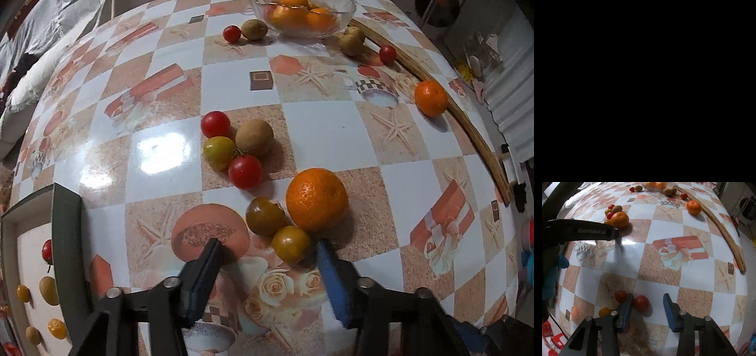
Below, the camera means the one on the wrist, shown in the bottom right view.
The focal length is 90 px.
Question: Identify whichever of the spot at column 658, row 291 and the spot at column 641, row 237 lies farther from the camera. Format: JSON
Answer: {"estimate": "spot at column 641, row 237"}

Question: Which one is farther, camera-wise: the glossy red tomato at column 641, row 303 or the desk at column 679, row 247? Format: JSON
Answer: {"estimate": "desk"}

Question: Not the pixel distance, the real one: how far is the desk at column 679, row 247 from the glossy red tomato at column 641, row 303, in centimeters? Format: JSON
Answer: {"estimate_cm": 11.0}

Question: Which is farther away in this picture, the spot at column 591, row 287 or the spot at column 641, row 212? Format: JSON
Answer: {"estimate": "spot at column 641, row 212"}

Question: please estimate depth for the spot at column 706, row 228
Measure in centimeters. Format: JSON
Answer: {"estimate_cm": 15.7}

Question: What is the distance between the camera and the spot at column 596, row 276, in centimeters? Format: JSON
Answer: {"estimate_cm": 14.3}

